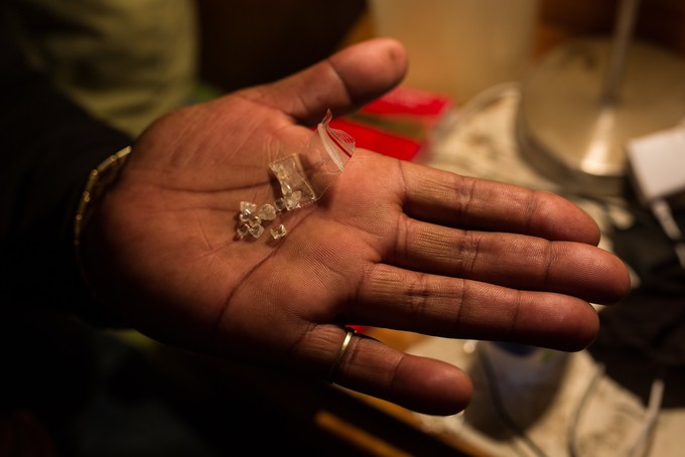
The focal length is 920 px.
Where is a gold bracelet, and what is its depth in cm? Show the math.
Pixel: (98, 188)
Edges: (74, 245), (127, 146)
Size in pixels = sqrt((127 - 74)^2 + (245 - 146)^2) = 112 px
Actual size: about 4.4 cm
Distance = focal length * actual size / size in pixels = 920 * 4.4 / 112 = 36.1 cm
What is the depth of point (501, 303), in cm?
29.0
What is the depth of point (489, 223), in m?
0.310
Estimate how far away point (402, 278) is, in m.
0.301
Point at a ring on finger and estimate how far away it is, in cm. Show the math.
Pixel: (340, 353)
Edges: (328, 382), (352, 328)
Size in pixels = sqrt((352 - 328)^2 + (382 - 328)^2) = 59 px
Actual size: about 1.9 cm
Distance = focal length * actual size / size in pixels = 920 * 1.9 / 59 = 29.6 cm
